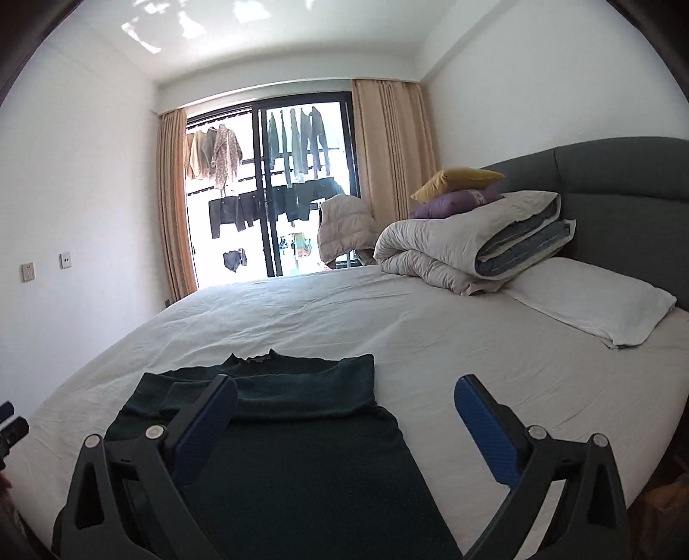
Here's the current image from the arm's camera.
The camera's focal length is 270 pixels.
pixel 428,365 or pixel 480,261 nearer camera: pixel 428,365
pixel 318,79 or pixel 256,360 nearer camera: pixel 256,360
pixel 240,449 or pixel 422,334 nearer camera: pixel 240,449
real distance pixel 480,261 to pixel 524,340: 40.4 cm
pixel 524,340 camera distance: 50.2 cm
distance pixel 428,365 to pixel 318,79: 270.5 cm
